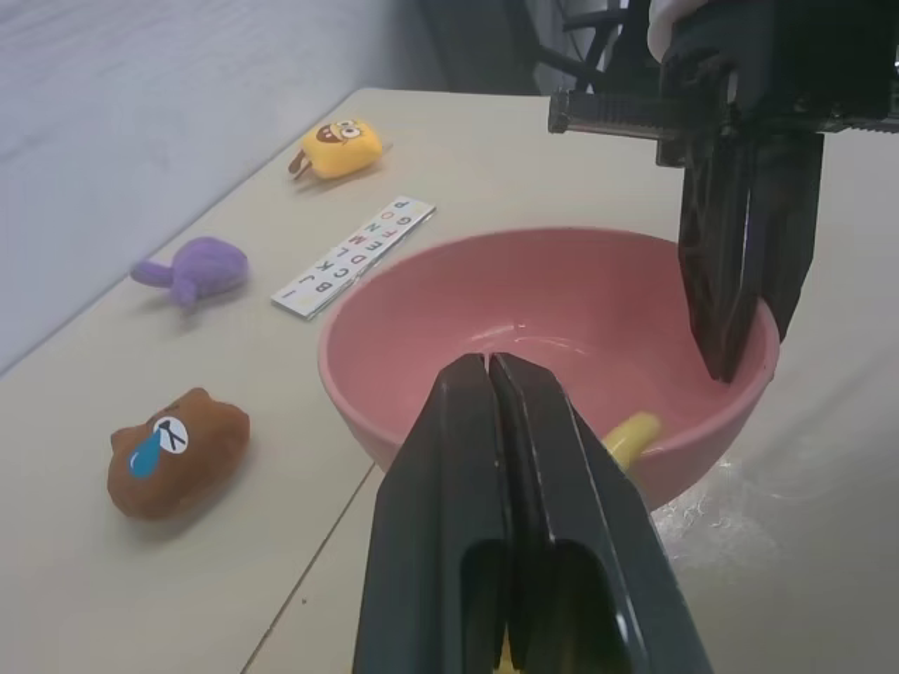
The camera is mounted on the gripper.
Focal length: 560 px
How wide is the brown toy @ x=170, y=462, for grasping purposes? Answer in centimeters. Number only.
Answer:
6.6
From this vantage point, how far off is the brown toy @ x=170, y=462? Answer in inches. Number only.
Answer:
14.1
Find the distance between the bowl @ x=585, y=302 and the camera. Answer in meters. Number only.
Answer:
0.221
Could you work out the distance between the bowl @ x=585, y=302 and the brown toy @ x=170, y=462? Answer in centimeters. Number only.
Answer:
28.8
